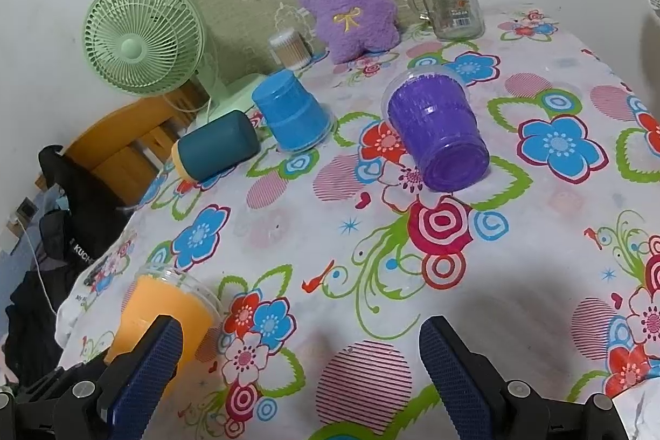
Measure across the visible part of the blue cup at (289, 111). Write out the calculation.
Physical span ≈ 5.9 cm
Opposite edges: (267, 124), (314, 98)
Span in pixels = √((314 − 267)² + (124 − 98)²) = 54 px
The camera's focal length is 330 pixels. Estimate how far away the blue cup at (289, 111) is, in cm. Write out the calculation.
Distance = focal length × physical span ÷ span in pixels = 330 × 5.9 ÷ 54 = 36.1 cm
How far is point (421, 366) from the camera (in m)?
0.168
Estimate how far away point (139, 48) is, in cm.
40.8
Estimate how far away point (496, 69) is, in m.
0.299
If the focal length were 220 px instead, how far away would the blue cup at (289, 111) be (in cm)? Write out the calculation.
Distance = focal length × physical span ÷ span in pixels = 220 × 5.9 ÷ 54 = 24.0 cm
